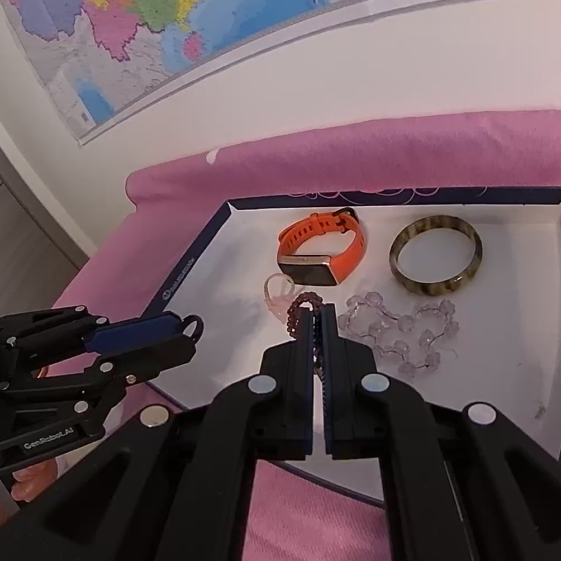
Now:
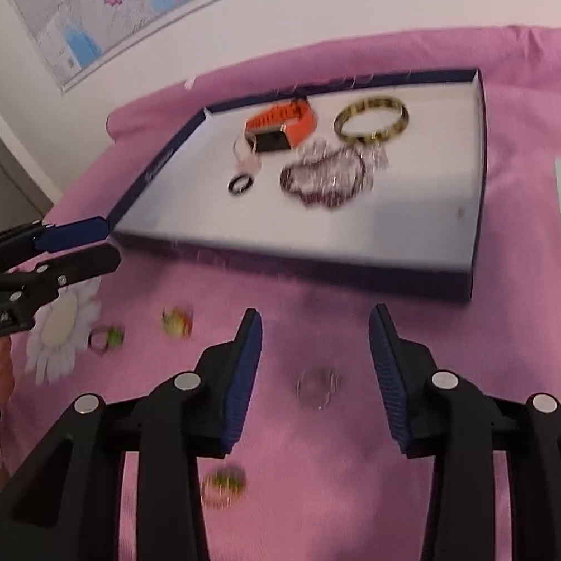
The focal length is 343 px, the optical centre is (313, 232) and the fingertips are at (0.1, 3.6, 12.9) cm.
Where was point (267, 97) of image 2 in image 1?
[304, 199]
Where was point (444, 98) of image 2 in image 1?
[522, 222]
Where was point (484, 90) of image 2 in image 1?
out of view
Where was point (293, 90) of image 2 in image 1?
[336, 195]
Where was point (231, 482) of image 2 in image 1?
out of view
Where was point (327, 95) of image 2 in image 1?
[379, 205]
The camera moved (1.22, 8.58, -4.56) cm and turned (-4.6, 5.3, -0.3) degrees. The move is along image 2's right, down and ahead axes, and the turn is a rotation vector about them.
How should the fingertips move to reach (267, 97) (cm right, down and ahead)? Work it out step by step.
In image 1: (304, 199)
Lens distortion: too large to triangulate
Depth ≈ 32.3 cm
Right of the camera ≈ -4.6 cm
Down from the camera ≈ -13.6 cm
Offset = (right, down, depth) - fingertips = (-4.6, -13.6, 32.3) - (0.1, 3.6, 12.9) = (-4.7, -17.2, 19.4) cm
Is that point where the fingertips would close? no
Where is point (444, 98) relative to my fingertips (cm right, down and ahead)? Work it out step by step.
In image 1: (522, 222)
Lens distortion: too large to triangulate
Depth ≈ 25.0 cm
Right of the camera ≈ 10.7 cm
Down from the camera ≈ -11.0 cm
Offset = (right, down, depth) - fingertips = (10.7, -11.0, 25.0) - (0.1, 3.6, 12.9) = (10.6, -14.6, 12.1) cm
Is that point where the fingertips would close? no
